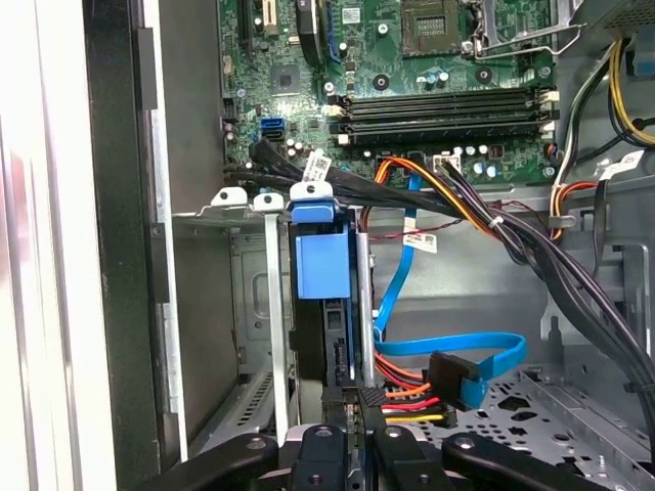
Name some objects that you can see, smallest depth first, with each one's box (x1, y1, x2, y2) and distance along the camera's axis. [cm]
- black RAM slot: [333, 120, 545, 146]; 28.3 cm
- black RAM slot: [343, 103, 535, 122]; 29.0 cm
- black RAM slot: [337, 89, 542, 108]; 29.1 cm
- black RAM slot: [344, 98, 534, 116]; 29.2 cm
- green motherboard: [219, 0, 556, 187]; 30.0 cm

